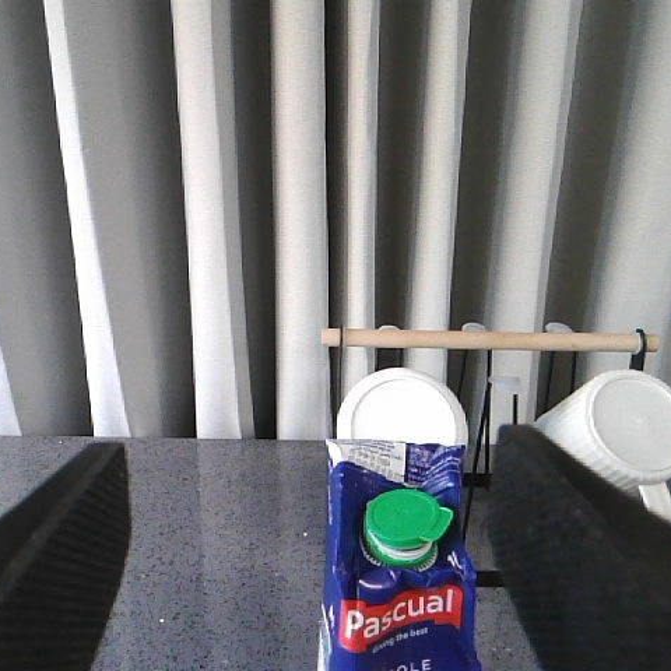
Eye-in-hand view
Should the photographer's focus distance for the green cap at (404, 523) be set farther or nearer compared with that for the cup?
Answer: nearer
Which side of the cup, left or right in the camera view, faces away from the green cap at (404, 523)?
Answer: right
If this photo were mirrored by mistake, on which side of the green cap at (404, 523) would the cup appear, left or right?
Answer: left
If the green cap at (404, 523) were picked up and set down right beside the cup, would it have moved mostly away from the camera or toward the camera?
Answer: away from the camera
